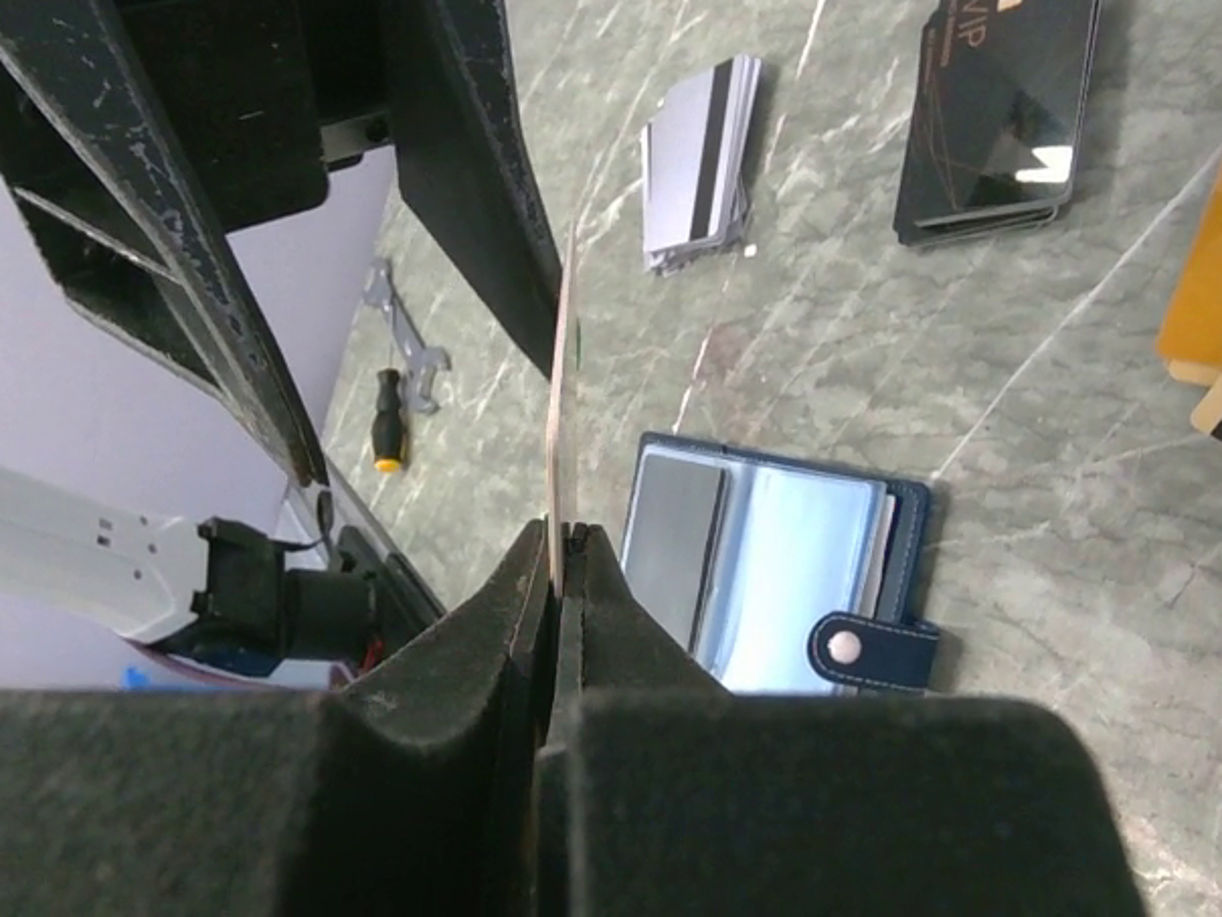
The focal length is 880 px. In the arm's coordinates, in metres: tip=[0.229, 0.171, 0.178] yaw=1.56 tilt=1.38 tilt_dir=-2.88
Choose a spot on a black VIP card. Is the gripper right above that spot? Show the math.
Black VIP card: pixel (1010, 31)
Going straight down, the gripper lands at: (1079, 623)
Gap right in the picture ≈ 0.022 m, ignoring height (the point only appears left of the landing spot because of the viewpoint)
Gap up in the picture ≈ 0.184 m
Picture right, in the arm's axes = (cos(yaw), sin(yaw)) = (cos(1.56), sin(1.56)) = (0.011, 1.000)
Picture up, in the arm's axes = (-sin(yaw), cos(yaw)) = (-1.000, 0.011)
Move = gap right × picture right + gap up × picture up = 0.022 × (0.011, 1.000) + 0.184 × (-1.000, 0.011) = (-0.184, 0.024) m
Target = tip + move = (0.229, 0.171) + (-0.184, 0.024) = (0.045, 0.195) m
Length of the move = √((-0.184)² + 0.024²) = 0.186 m
Lined up (within 0.02 m)? 0.186 ≥ 0.02, so no
